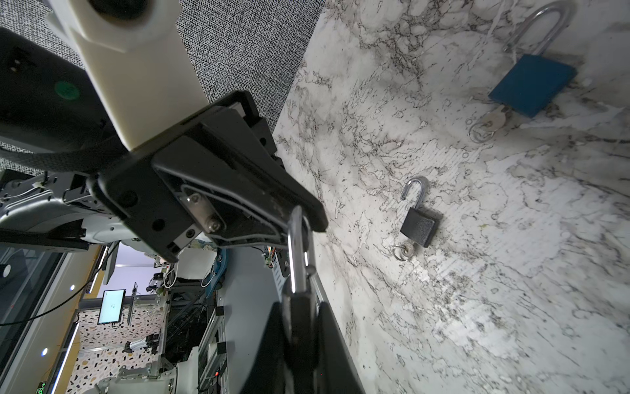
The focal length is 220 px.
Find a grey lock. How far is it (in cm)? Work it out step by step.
Location: (418, 227)
Opposite edges: (418, 243), (420, 176)
Size in pixels = √((420 - 418)² + (243 - 176)²) = 67 px
Real size ≈ 6.7 cm
Distance = focal length · real size / size in pixels = 220 · 6.7 / 67 = 22.0 cm
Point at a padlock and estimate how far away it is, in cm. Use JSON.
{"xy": [536, 78], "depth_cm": 16.7}
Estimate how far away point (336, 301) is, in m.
0.32
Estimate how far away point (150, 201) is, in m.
0.11
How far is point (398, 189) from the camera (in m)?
0.27
